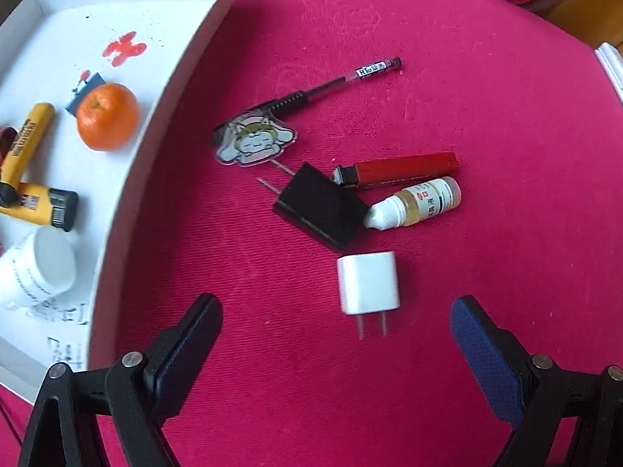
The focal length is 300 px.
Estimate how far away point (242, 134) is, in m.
0.146
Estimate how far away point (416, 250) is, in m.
0.174
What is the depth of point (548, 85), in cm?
25.6
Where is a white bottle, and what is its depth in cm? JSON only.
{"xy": [417, 203], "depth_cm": 16.0}
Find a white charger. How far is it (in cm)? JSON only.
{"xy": [368, 278], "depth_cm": 14.0}
